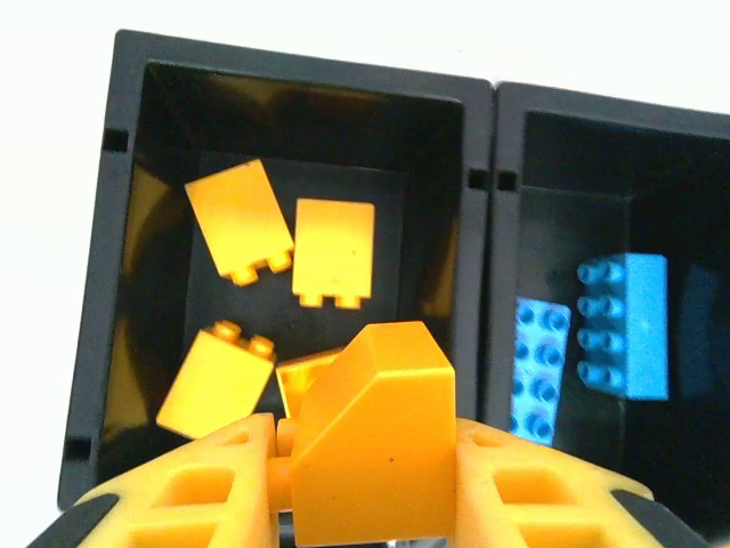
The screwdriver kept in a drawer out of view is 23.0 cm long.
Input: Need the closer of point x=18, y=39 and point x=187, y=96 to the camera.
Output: Point x=187, y=96 is nearer.
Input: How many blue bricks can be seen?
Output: Two blue bricks
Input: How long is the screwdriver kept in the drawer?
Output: The screwdriver is 23.0 cm long.
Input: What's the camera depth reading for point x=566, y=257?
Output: About 22.6 centimetres from the camera.
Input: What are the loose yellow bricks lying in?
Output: They are lying in a black bin.
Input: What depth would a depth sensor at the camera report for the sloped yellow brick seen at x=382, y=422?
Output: Maybe 7.5 centimetres.
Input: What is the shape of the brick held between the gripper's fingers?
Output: It is a block with a slanted side at its top.
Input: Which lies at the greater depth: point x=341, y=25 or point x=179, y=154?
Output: That would be point x=341, y=25.
